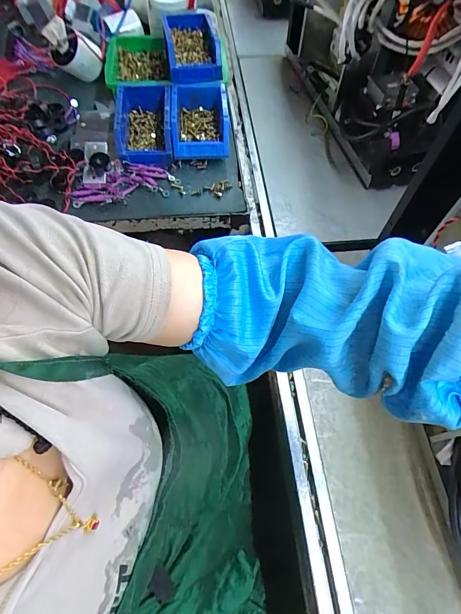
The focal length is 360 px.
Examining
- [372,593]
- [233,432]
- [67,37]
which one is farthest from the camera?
[67,37]

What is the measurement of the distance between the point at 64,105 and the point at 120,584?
0.861 meters

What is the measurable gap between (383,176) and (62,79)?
72.6 centimetres

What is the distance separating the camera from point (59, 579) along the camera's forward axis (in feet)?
0.690

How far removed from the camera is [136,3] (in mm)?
816

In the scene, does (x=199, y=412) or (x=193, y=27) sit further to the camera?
(x=193, y=27)

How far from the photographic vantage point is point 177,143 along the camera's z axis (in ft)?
2.187

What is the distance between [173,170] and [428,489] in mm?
660

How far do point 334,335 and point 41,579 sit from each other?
21.9 centimetres

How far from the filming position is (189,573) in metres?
0.490

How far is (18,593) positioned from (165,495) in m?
0.111

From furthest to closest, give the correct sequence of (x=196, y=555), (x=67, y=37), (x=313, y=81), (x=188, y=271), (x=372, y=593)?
(x=313, y=81) → (x=67, y=37) → (x=196, y=555) → (x=372, y=593) → (x=188, y=271)

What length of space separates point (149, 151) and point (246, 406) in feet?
1.653

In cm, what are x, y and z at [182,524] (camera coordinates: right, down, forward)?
(-6.3, 28.6, 46.9)

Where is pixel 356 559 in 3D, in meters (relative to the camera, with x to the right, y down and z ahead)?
(0.152, 0.304, 0.430)

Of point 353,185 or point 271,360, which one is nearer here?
point 271,360

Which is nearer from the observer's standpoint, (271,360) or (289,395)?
(271,360)

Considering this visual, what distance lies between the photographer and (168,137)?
0.660 m

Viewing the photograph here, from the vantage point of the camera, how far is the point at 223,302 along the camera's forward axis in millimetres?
254

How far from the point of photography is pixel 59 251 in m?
0.210

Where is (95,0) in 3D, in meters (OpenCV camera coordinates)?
(-0.315, -0.715, 0.834)

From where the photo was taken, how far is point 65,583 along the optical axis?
0.700 feet

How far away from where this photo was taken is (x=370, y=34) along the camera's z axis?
65.3 centimetres
